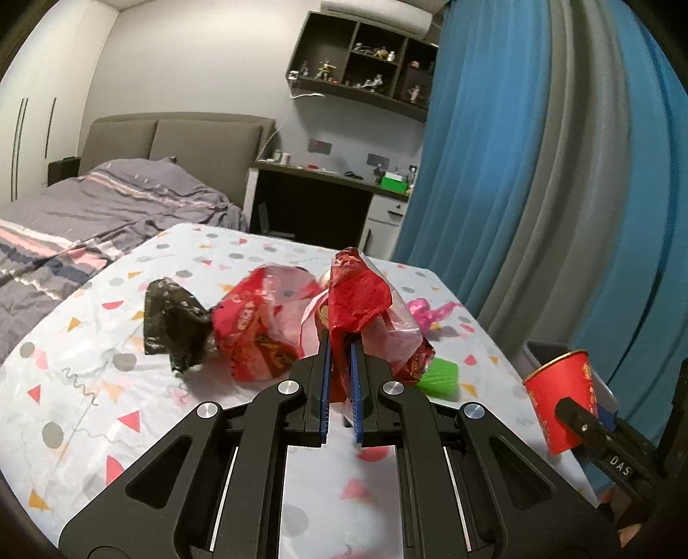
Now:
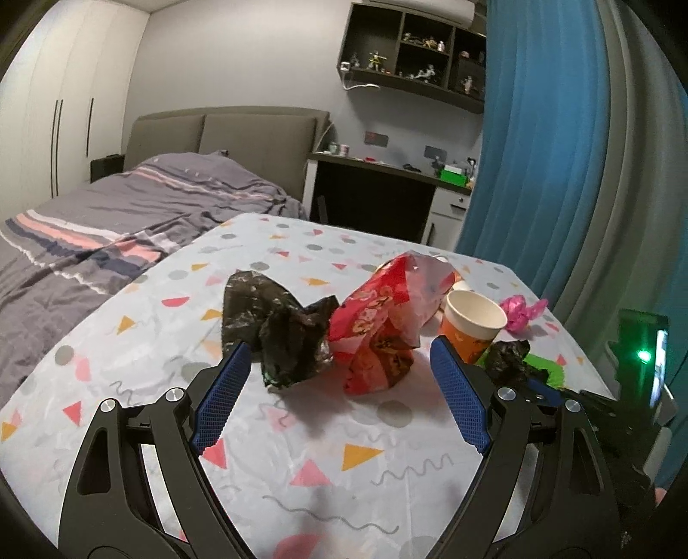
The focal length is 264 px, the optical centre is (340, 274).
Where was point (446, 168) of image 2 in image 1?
[387, 175]
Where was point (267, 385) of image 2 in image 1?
[173, 371]
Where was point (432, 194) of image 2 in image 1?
[369, 201]
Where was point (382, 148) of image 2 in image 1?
[325, 156]
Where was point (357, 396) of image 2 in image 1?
[243, 382]
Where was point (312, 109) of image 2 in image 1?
[259, 117]
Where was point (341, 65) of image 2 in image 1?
[289, 74]
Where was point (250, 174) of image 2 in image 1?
[195, 181]
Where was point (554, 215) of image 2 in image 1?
[482, 220]
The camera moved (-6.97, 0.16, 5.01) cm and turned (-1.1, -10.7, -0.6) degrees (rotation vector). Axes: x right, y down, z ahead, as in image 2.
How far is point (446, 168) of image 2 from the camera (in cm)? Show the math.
Match in image 1: (387, 175)
Lens distortion: too large to triangulate
Depth ≈ 157.4 cm
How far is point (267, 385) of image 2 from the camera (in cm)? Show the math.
Match in image 1: (173, 371)
Lens distortion: too large to triangulate
Depth ≈ 20.7 cm
